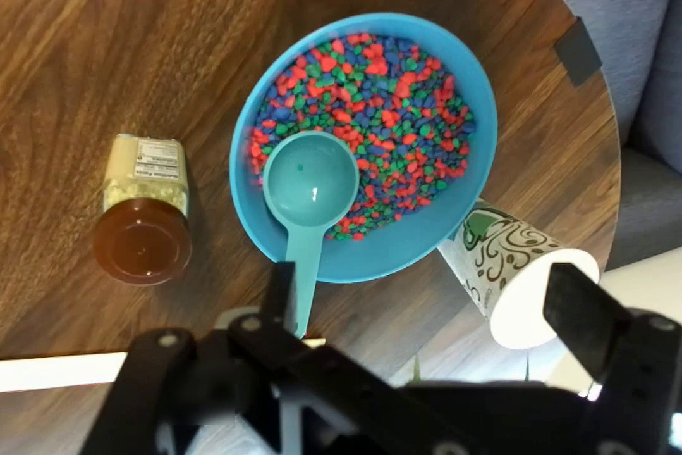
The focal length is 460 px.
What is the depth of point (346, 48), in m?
0.268
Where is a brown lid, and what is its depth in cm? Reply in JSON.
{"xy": [141, 240], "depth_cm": 22.5}
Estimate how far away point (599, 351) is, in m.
0.130
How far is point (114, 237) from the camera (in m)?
0.221
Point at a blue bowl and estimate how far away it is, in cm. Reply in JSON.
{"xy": [355, 261], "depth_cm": 34.2}
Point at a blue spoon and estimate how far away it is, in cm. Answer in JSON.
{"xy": [310, 169], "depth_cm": 31.5}
